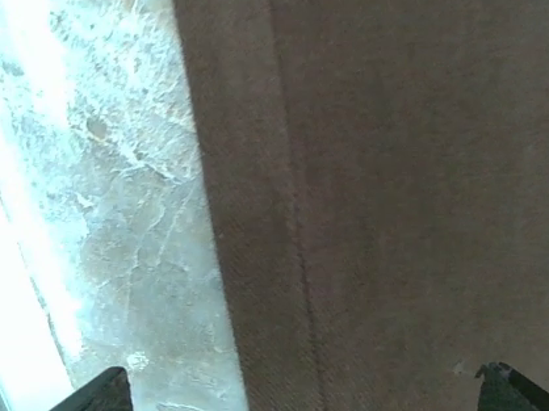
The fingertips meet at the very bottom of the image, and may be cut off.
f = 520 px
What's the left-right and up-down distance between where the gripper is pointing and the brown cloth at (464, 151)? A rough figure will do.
40 millimetres to the right and 29 millimetres up in the end effector's frame.
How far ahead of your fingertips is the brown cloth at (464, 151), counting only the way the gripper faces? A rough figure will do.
I'd say 52 millimetres.
